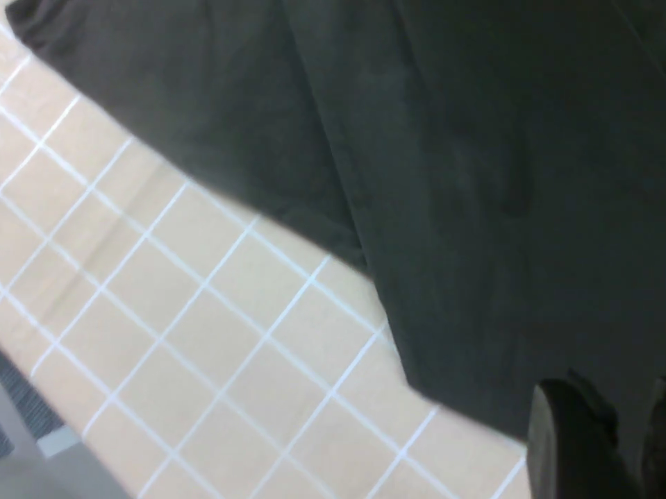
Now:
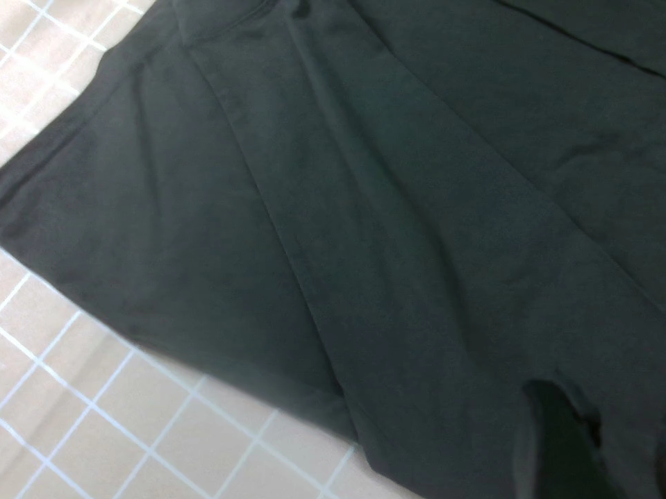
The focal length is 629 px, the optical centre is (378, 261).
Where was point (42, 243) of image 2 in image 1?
[91, 64]
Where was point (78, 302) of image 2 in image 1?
[130, 128]
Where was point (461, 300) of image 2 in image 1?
[539, 149]
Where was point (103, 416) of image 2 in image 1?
[158, 247]
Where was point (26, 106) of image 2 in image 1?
out of view
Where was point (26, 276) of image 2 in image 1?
[76, 98]
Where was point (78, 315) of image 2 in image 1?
[130, 142]
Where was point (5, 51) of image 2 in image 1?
out of view
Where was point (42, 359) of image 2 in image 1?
[94, 185]
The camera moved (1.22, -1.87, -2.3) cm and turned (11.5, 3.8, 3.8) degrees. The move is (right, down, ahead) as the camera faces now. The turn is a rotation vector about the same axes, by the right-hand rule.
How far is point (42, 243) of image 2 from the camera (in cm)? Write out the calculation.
Match in image 1: (91, 64)
Lens distortion: small
With the camera's turn undone = (91, 64) rotated by (-11.5, -3.8, -3.8) degrees = (43, 212)
Parallax in y = 212 − 243 = -31 px
Pixels from centre = 212 − 261 = -49 px
Depth = (focal length × move down − pixels from centre × move ahead) ÷ parallax = (629 × (-1.87) − (-49) × (-2.3)) ÷ (-31) = (-1176.23 − 112.7) ÷ (-31) = -1288.93 ÷ (-31) = 41.6 cm
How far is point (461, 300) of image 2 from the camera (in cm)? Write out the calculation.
Match in image 1: (539, 149)
Lens distortion: small
With the camera's turn undone = (539, 149) rotated by (-11.5, -3.8, -3.8) degrees = (489, 268)
Parallax in y = 268 − 300 = -32 px
Pixels from centre = 268 − 261 = 7 px
Depth = (focal length × move down − pixels from centre × move ahead) ÷ parallax = (629 × (-1.87) − 7 × (-2.3)) ÷ (-32) = (-1176.23 − (-16.1)) ÷ (-32) = -1160.13 ÷ (-32) = 36.3 cm
